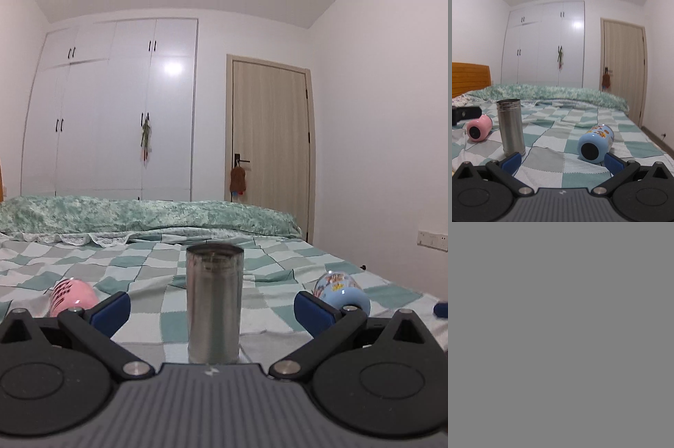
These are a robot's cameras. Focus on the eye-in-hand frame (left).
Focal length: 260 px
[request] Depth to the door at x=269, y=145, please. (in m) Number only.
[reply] 2.408
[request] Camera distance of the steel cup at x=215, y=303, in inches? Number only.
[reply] 10.2
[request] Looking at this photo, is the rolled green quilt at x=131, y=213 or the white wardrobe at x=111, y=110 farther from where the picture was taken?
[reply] white wardrobe
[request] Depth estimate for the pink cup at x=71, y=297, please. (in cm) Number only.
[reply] 28.5
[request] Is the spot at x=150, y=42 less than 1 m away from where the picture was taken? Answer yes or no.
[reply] no
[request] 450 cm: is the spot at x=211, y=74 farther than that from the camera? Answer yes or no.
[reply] no
